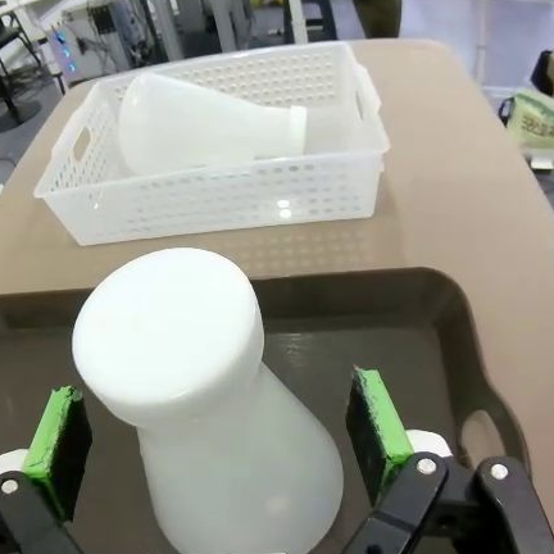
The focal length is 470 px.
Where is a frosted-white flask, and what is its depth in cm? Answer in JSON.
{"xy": [176, 123], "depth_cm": 40.2}
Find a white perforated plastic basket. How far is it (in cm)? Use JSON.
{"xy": [101, 201], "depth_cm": 36.6}
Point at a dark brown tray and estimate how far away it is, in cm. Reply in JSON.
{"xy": [402, 323], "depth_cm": 29.2}
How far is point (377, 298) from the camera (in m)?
0.294
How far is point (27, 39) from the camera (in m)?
3.438
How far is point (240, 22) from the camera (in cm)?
228.8
